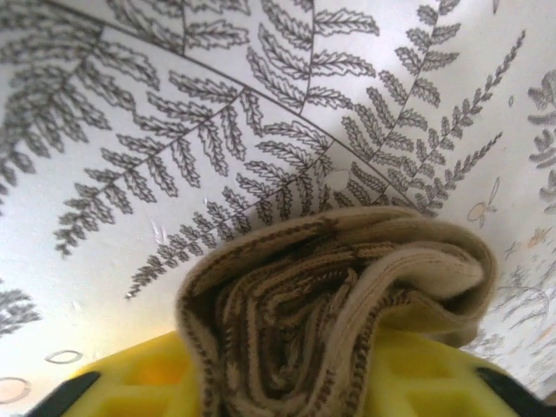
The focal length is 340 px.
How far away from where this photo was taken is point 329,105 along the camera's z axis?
70 millimetres

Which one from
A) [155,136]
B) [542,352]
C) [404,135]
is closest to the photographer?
[155,136]

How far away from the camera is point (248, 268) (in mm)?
79

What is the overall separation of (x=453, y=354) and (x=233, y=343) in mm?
45

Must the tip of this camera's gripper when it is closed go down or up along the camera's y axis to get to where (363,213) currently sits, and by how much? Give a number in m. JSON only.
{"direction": "up", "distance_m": 0.033}

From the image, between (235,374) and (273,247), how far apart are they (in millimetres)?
27

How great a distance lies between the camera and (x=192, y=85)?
2.22 inches

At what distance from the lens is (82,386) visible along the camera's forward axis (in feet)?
0.20

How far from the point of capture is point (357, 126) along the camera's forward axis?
0.08m

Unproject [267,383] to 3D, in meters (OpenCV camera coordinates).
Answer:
(-0.003, 0.034, 0.066)

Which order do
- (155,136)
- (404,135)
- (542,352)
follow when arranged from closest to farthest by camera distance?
(155,136) < (404,135) < (542,352)

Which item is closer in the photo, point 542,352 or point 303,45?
point 303,45

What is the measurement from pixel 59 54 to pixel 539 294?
0.862 feet

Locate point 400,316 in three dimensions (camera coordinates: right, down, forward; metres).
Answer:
(0.030, 0.027, 0.086)

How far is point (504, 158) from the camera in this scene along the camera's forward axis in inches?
4.28

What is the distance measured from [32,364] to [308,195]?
7.2cm

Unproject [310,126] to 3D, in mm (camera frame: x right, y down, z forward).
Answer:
(6, -17, 71)

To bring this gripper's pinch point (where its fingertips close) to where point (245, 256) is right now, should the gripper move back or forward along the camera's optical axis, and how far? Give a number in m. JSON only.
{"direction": "back", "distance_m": 0.017}

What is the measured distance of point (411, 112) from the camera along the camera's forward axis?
8.1cm

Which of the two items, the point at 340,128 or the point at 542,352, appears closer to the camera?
the point at 340,128

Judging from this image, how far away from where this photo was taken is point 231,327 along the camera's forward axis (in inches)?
2.80

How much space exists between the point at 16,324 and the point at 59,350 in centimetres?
1.2

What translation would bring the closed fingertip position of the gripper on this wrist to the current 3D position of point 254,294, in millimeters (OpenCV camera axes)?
(-8, -16, -19)

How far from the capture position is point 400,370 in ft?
0.23

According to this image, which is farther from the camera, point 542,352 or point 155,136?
point 542,352

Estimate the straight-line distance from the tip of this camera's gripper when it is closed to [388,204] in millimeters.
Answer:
46

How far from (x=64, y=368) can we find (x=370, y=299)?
72mm
